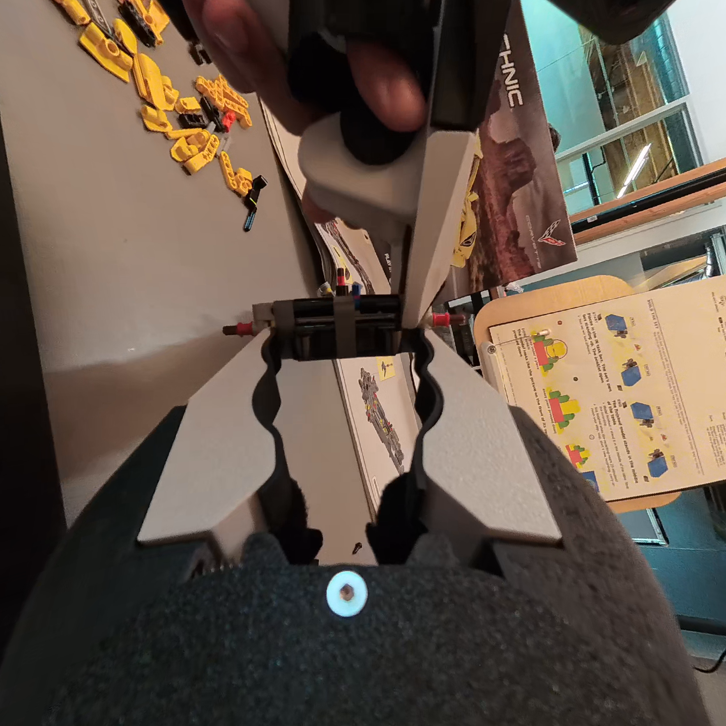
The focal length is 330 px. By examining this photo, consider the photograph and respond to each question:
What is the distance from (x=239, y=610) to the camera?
0.154 ft

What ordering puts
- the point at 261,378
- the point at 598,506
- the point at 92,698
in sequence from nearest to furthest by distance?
the point at 92,698 → the point at 598,506 → the point at 261,378

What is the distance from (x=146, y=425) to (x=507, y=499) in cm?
18.9

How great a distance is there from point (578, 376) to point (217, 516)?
558 mm

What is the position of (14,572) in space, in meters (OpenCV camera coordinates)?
(-0.124, 0.075, 0.113)

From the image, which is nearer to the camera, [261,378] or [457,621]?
[457,621]

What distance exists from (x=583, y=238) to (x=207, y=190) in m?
2.77

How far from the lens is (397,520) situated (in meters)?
0.34

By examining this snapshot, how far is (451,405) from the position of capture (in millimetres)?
92

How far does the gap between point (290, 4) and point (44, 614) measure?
0.501ft

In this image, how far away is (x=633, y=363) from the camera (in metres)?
0.49

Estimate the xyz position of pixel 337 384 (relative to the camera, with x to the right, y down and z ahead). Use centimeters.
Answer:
(-2.9, 2.4, 36.3)

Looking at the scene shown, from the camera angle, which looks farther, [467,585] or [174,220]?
[174,220]

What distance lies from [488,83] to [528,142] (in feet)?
1.38

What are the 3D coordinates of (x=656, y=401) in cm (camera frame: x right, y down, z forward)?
(42.0, 5.5, 49.0)

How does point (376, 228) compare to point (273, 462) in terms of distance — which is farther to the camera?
point (376, 228)

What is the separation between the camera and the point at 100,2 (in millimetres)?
214

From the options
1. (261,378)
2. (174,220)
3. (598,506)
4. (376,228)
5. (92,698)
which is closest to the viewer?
(92,698)

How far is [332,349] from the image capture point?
134 millimetres

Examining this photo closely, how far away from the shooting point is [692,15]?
2876mm

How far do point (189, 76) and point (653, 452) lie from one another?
698 millimetres

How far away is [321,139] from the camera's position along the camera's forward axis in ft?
0.38

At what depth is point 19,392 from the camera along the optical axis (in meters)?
0.13
